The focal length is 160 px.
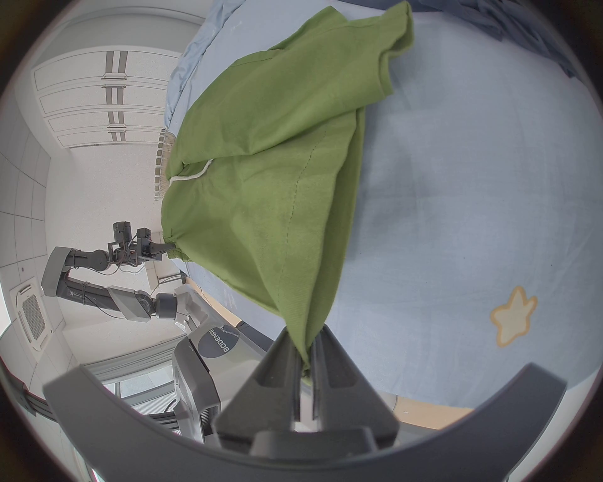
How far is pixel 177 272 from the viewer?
284.7cm

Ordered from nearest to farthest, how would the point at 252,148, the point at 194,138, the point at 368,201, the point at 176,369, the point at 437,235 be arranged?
the point at 437,235 < the point at 368,201 < the point at 252,148 < the point at 194,138 < the point at 176,369

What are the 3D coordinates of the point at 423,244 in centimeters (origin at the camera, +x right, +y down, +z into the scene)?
(7.1, 0.2, 8.0)

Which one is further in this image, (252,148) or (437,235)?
(252,148)

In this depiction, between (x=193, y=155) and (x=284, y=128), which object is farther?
(x=193, y=155)

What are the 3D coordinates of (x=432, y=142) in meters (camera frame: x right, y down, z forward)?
(0.074, -0.055, 0.067)

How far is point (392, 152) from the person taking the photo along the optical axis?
0.083 m

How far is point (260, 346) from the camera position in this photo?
0.233m

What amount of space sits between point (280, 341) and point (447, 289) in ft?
0.317

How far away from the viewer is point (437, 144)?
0.065m

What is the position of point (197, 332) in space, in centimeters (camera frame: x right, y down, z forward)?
(-19.7, 17.4, 25.4)

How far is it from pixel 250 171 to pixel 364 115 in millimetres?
100

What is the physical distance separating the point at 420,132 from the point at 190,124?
24.5 centimetres

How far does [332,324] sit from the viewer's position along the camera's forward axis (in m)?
0.130

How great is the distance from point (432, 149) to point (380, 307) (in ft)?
0.345

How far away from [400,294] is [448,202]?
0.203 ft

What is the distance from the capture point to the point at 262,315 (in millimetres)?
198

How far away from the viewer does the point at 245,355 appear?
204 millimetres

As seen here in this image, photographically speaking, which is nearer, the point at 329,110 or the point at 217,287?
the point at 329,110

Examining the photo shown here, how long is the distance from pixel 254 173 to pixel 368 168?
8.9cm

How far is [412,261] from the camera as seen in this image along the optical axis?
0.085m

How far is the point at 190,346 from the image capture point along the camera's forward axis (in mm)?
219

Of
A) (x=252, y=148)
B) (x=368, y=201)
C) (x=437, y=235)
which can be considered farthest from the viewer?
(x=252, y=148)
